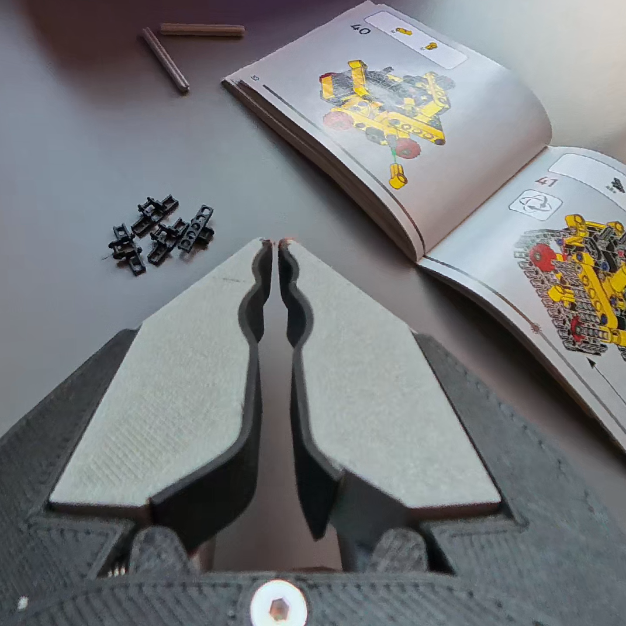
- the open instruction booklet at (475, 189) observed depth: 20 centimetres
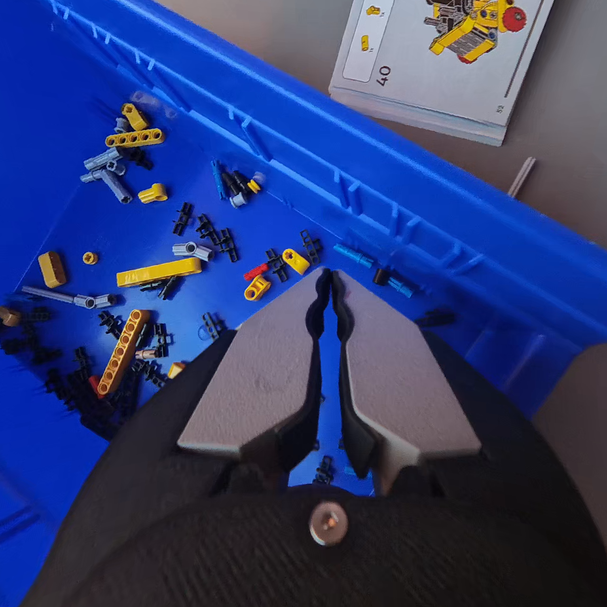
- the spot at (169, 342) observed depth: 20 centimetres
